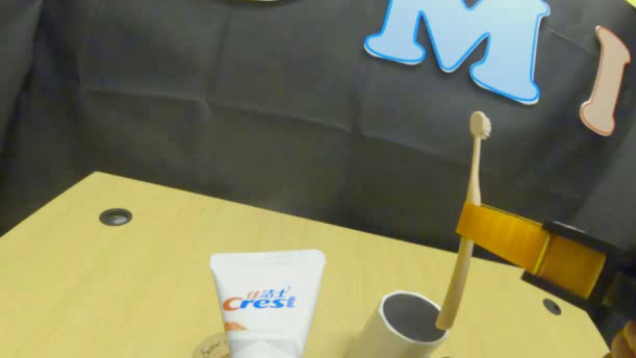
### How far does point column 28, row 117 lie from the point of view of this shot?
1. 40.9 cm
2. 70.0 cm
2. 70.0 cm

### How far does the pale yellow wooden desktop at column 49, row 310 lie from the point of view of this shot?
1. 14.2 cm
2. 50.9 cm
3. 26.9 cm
3. 26.9 cm

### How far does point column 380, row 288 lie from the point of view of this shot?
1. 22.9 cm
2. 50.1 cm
2. 50.1 cm

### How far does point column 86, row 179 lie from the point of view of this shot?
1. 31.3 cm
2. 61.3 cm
2. 61.3 cm

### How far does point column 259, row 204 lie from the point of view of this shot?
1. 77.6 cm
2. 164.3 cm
1. 77.6 cm

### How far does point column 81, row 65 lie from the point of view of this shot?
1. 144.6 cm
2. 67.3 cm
2. 67.3 cm

